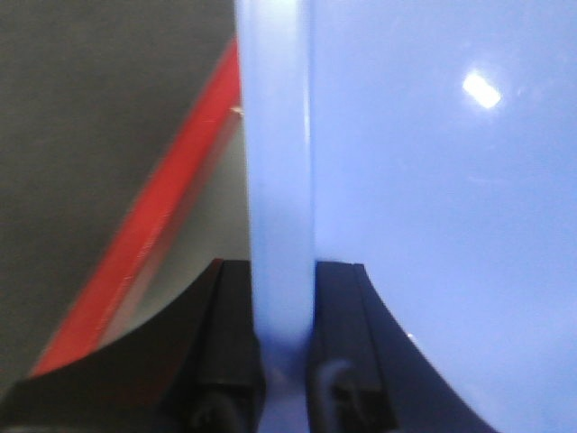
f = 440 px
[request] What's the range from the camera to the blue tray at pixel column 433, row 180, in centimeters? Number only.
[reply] 17.1
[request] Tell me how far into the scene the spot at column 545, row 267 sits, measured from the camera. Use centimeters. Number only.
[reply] 16.8
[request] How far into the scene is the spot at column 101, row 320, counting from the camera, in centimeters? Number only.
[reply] 27.8
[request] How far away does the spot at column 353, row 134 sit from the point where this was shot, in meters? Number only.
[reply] 0.175
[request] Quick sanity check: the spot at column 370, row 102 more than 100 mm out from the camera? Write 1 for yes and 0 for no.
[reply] 1
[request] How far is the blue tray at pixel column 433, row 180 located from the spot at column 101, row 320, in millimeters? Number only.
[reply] 217
